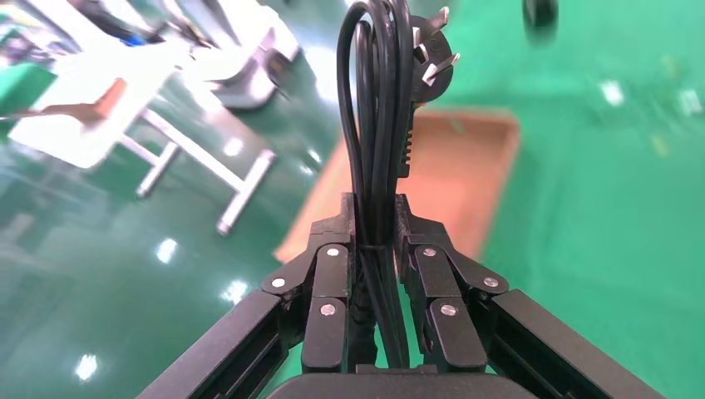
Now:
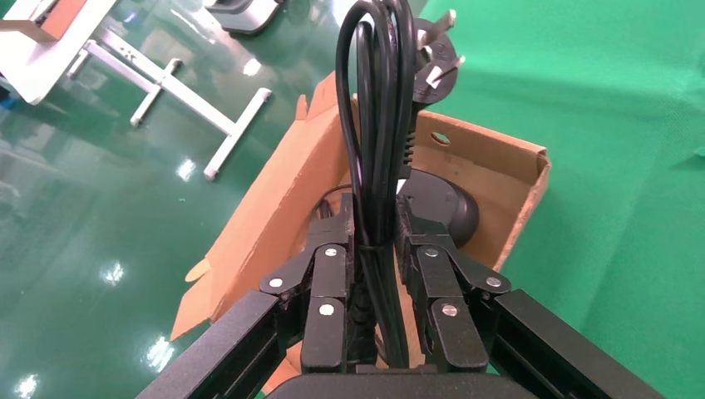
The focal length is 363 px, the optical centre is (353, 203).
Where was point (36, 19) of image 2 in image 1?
[94, 102]
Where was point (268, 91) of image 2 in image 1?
[272, 154]
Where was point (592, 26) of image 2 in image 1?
[529, 67]
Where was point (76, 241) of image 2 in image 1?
[82, 310]
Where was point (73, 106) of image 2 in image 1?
[75, 186]
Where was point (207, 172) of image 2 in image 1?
[221, 227]
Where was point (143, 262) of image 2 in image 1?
[157, 319]
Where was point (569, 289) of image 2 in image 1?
[542, 192]
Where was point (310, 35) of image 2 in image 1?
[304, 110]
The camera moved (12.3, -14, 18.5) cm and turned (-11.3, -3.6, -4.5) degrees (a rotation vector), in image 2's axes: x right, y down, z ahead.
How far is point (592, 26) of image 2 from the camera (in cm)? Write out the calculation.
In image 1: (529, 67)
Lens distortion: small
Without the rotation = (529, 67) rotated by (11.3, 3.6, 4.5) degrees = (593, -11)
Disparity in y = -11 − 26 = -37 px
Pixels from centre = -11 − 203 = -214 px
Depth = (focal length × move down − pixels from centre × move ahead) / disparity = (363 × (-14) − (-214) × 18.5) / (-37) = (-5082 − (-3959)) / (-37) = -1123 / (-37) = 30.4 cm
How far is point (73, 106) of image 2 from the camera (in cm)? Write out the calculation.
In image 1: (75, 186)
Lens distortion: small
Without the rotation = (75, 186) rotated by (11.3, 3.6, 4.5) degrees = (106, 94)
Disparity in x = 106 − 73 = 33 px
Pixels from centre = 106 − 353 = -247 px
Depth = (focal length × move right − pixels from centre × move ahead) / disparity = (363 × 12.3 − (-247) × 18.5) / 33 = (4464.9 − (-4569.5)) / 33 = 9034.4 / 33 = 273.8 cm
